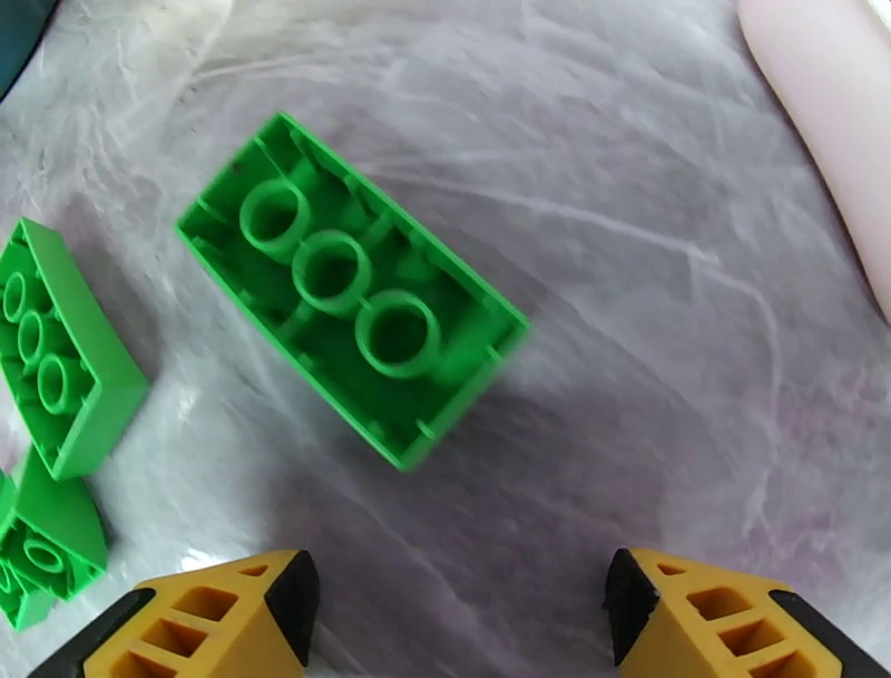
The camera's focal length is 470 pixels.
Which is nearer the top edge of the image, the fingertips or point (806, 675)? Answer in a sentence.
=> The fingertips are closer to the top edge than point (806, 675).
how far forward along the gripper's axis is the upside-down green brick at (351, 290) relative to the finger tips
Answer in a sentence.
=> The remaining forward travel before the fingers are even with the upside-down green brick at (351, 290) is 1.5 centimetres.
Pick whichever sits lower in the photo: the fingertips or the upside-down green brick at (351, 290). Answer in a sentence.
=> The fingertips are lower in the photo.
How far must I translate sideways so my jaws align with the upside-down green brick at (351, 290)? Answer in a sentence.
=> The left/right displacement of the upside-down green brick at (351, 290) relative to the tool tip is 2.0 centimetres left.
